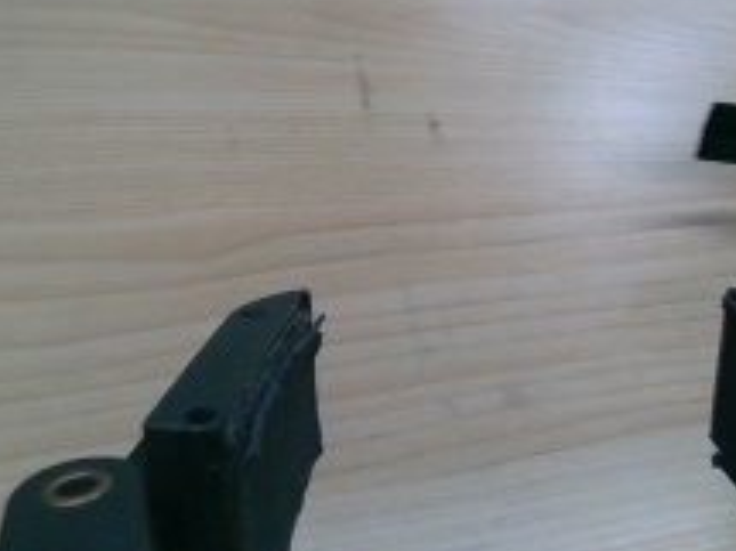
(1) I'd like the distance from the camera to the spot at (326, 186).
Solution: Around 21.9cm
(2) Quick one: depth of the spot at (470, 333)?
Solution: Around 18.9cm
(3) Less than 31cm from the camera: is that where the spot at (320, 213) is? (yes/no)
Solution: Yes
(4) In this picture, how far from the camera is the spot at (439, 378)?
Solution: Around 18.0cm
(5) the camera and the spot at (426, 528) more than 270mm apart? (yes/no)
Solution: No
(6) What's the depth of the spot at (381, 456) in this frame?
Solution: Around 16.5cm
